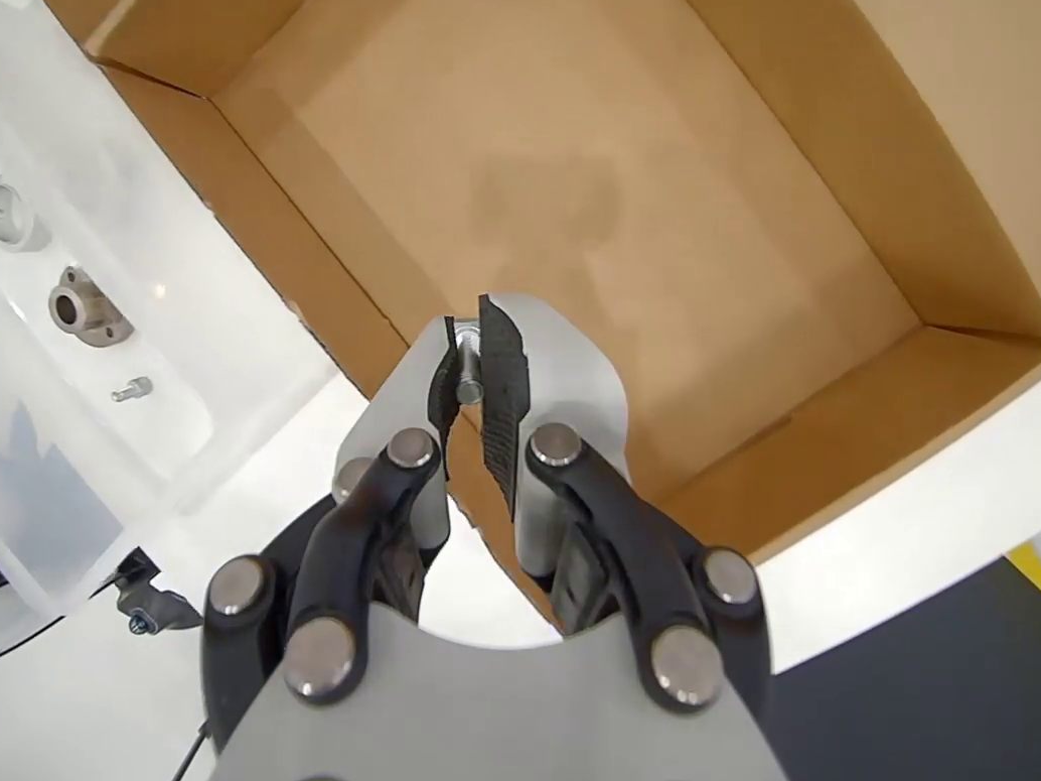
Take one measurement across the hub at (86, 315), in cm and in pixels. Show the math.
Real span ≈ 4.6 cm
Edge pixels: (58, 284), (112, 345)
Span in pixels = √((112 - 58)² + (345 - 284)²) = 81 px
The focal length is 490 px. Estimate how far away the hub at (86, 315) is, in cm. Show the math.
Distance from the camera = focal length × real span / span in pixels = 490 × 4.6 / 81 = 27.8 cm
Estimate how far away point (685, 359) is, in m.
0.239
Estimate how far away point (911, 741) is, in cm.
54.0
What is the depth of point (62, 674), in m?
1.551
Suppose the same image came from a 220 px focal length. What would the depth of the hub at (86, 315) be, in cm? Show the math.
Distance from the camera = focal length × real span / span in pixels = 220 × 4.6 / 81 = 12.5 cm
